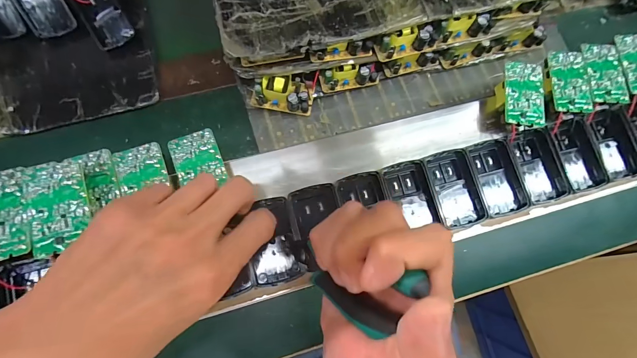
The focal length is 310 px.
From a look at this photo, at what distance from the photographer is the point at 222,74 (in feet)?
1.148

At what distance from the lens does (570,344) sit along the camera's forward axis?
0.494 metres

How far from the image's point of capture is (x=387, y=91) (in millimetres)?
352

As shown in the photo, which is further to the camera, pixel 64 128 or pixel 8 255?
pixel 64 128

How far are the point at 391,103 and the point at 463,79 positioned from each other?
0.094 meters

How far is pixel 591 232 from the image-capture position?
0.347 meters

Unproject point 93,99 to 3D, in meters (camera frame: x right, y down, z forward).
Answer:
(-0.238, -0.085, 0.325)

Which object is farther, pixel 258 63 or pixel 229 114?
pixel 229 114

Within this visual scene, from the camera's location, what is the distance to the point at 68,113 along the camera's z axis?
12.54 inches

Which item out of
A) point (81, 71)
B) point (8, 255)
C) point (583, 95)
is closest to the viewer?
point (8, 255)

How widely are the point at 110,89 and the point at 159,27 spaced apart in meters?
0.094

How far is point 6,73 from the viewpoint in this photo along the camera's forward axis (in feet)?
1.064

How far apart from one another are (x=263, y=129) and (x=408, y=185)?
161 mm

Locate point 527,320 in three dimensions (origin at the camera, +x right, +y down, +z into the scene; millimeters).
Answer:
(379, 257, 556)

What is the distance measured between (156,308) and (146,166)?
136 mm

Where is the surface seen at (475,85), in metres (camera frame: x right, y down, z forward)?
(0.183, -0.109, 0.359)

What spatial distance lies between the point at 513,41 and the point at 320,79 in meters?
0.228

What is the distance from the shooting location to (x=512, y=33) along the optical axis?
13.36 inches

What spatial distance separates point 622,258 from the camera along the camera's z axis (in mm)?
411

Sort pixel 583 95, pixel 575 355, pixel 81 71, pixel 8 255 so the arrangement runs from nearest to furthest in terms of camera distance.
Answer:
pixel 8 255 < pixel 583 95 < pixel 81 71 < pixel 575 355

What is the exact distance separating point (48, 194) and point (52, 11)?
241 mm

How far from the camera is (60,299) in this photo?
0.473 ft

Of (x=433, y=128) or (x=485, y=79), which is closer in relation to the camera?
(x=433, y=128)
